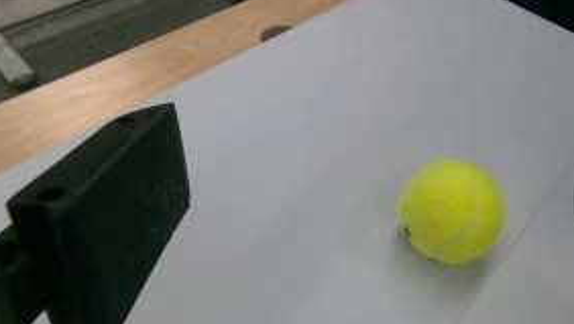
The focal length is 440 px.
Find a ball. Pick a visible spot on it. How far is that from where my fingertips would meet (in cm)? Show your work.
Where the fingertips would meet: pixel (373, 143), depth: about 10.8 cm
Ball: pixel (452, 210), depth: about 26.0 cm
Forward = object depth - fingertip depth = 26.0 - 10.8 = 15.2 cm
Right of the fingertips: about 5.3 cm
Down from the fingertips: about 3.3 cm
Straight-line distance = sqrt(forward^2 + right^2 + down^2) = sqrt(15.2^2 + 5.3^2 + 3.3^2) = 16.4 cm
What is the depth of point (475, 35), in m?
0.50
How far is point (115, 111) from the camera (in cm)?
39.4
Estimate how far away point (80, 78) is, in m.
0.42
